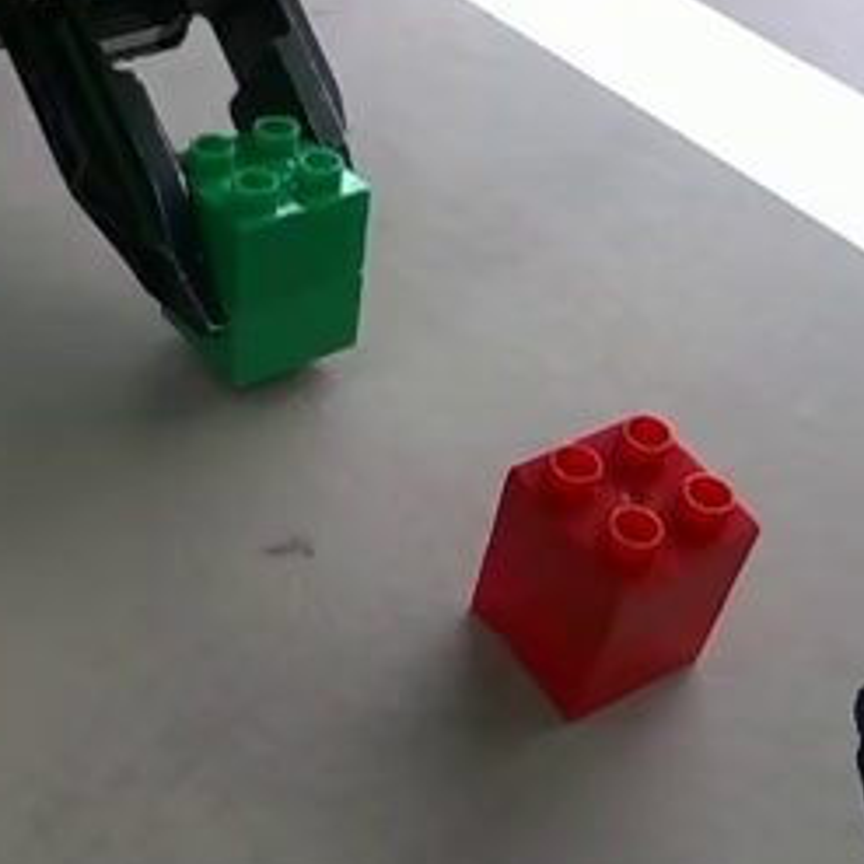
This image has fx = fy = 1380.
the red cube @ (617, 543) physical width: 1.8 inches
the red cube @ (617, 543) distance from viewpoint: 8.5 inches
